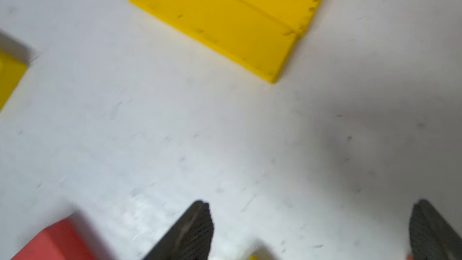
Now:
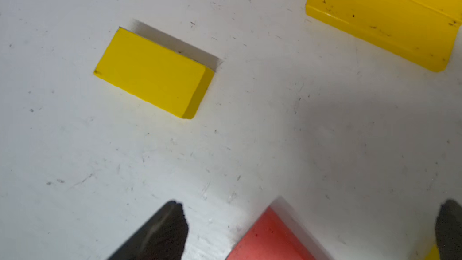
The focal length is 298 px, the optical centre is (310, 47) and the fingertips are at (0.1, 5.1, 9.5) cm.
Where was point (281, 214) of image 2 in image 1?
[78, 226]
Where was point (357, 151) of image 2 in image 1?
[173, 164]
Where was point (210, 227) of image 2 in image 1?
[0, 238]
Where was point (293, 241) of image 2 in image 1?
[85, 255]
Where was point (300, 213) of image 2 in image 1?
[101, 227]
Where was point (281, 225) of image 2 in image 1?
[75, 238]
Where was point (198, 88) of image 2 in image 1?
out of view
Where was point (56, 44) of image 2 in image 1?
out of view
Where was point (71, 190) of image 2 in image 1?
out of view
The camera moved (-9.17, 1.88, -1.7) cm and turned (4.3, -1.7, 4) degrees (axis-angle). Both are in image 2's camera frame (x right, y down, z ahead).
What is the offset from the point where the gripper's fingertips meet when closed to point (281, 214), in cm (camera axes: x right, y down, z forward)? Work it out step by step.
In image 1: (78, 226)
Lens distortion: small
Without the rotation = (78, 226) rotated by (-4.3, 1.7, -4) degrees = (95, 270)
Disparity in x = 95 - 281 = -186 px
Pixels from centre = 95 - 310 = -215 px
Depth = (focal length * move right - pixels from centre * move ahead) / disparity = (298 * (-9.17) - (-215) * (-1.7)) / (-186) = (-2732.66 - 365.5) / (-186) = -3098.16 / (-186) = 16.7 cm
Right of the camera ≈ -1.6 cm
Down from the camera ≈ 8.7 cm
Offset = (right, down, depth) - fingertips = (-1.6, 8.7, 16.7) - (0.1, 5.1, 9.5) = (-1.7, 3.6, 7.2) cm
Between the fingers? no
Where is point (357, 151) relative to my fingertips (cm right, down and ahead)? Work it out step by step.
In image 1: (173, 164)
Lens distortion: small
Without the rotation = (173, 164) rotated by (-4.3, 1.7, -4) degrees = (189, 198)
Disparity in x = 189 - 357 = -168 px
Pixels from centre = 189 - 310 = -121 px
Depth = (focal length * move right - pixels from centre * move ahead) / disparity = (298 * (-9.17) - (-121) * (-1.7)) / (-168) = (-2732.66 - 205.7) / (-168) = -2938.36 / (-168) = 17.5 cm
Right of the camera ≈ 2.8 cm
Down from the camera ≈ 5.7 cm
Offset = (right, down, depth) - fingertips = (2.8, 5.7, 17.5) - (0.1, 5.1, 9.5) = (2.7, 0.6, 8.0) cm
Between the fingers? no
